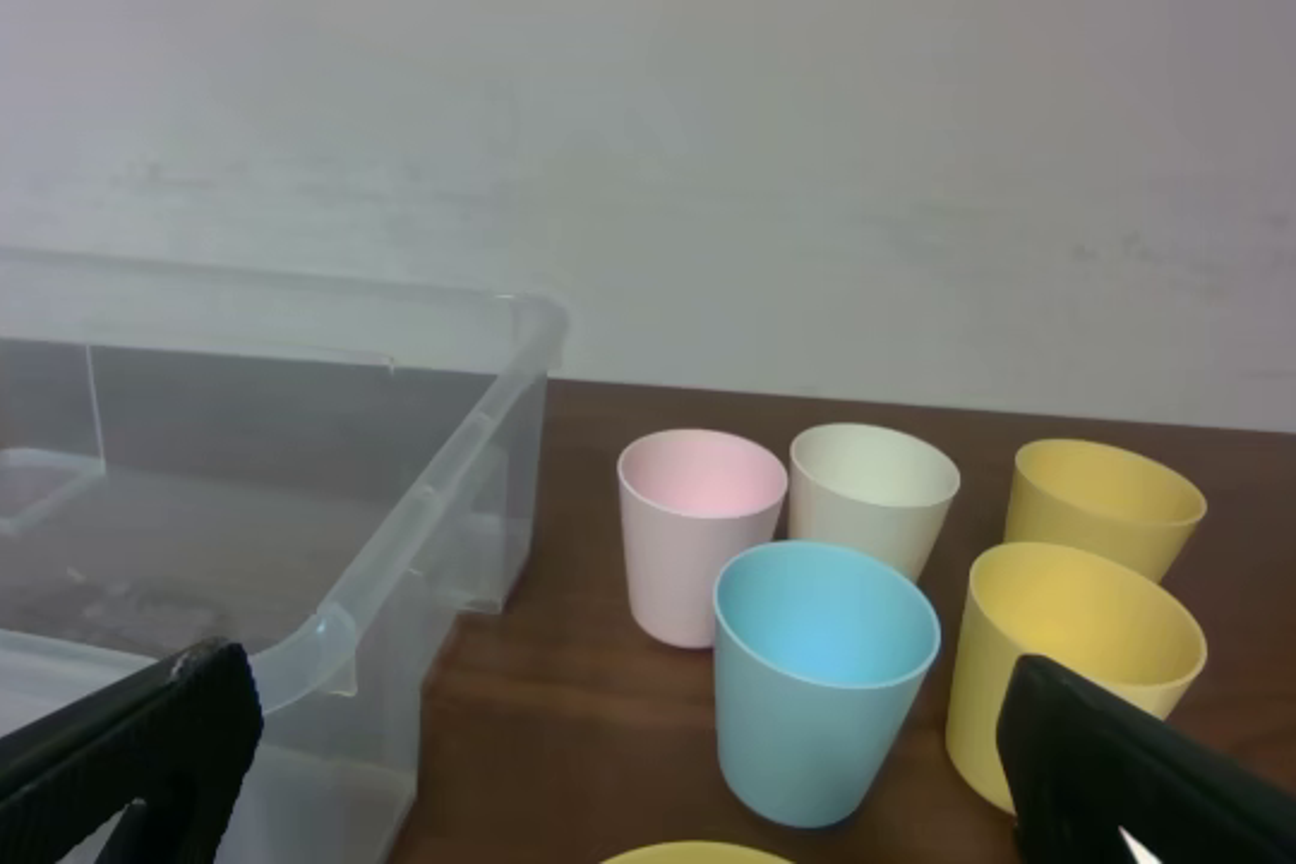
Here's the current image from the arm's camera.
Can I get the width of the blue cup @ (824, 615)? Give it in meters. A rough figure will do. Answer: My estimate is 0.07m.
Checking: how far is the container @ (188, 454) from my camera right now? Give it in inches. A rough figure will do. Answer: About 17in.
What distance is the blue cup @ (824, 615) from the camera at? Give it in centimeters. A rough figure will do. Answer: Somewhere near 31cm.
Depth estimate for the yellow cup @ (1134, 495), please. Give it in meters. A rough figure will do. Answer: Roughly 0.38m.
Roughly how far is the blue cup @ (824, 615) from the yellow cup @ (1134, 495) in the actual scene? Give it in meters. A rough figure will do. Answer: I get 0.19m.
